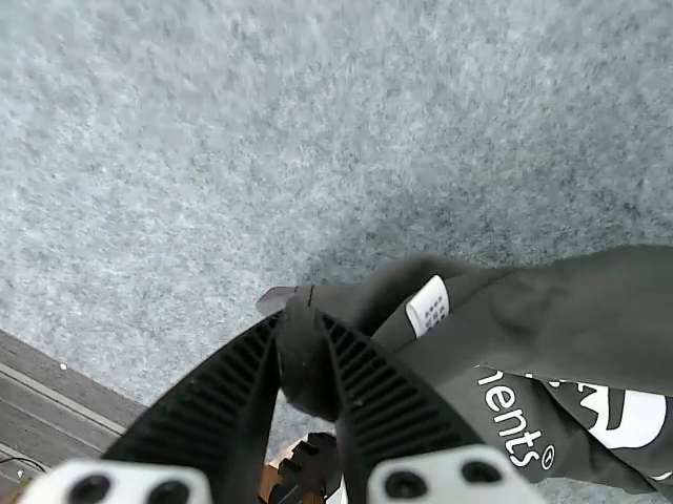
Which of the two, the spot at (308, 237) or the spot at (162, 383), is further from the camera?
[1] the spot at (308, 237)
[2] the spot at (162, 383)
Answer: [2] the spot at (162, 383)
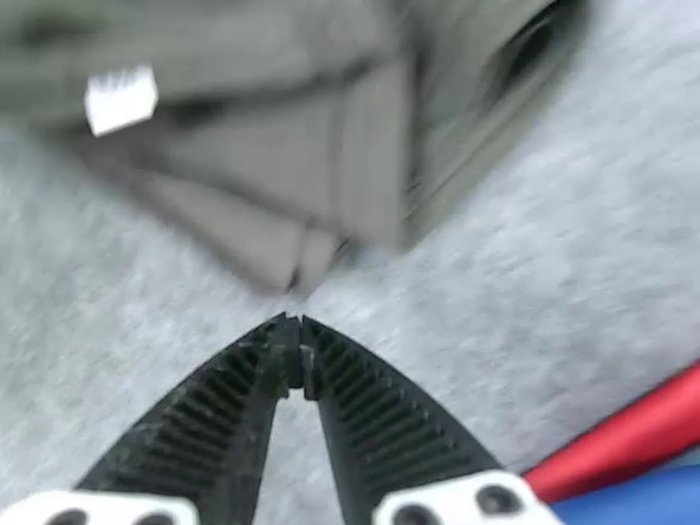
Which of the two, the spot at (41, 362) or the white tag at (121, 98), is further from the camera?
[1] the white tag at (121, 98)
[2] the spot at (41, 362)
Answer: [2] the spot at (41, 362)
